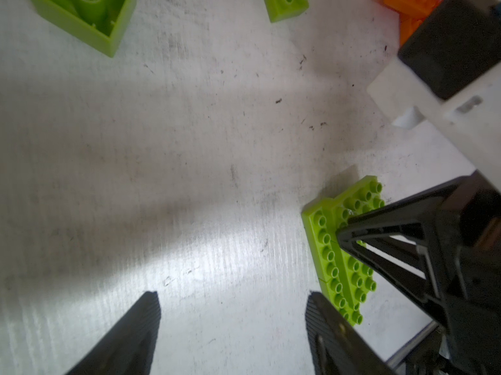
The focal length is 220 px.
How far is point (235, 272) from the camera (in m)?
0.158
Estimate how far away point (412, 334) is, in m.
0.291
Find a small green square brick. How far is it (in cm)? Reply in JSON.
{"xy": [285, 0], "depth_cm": 14.2}
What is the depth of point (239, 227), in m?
0.156
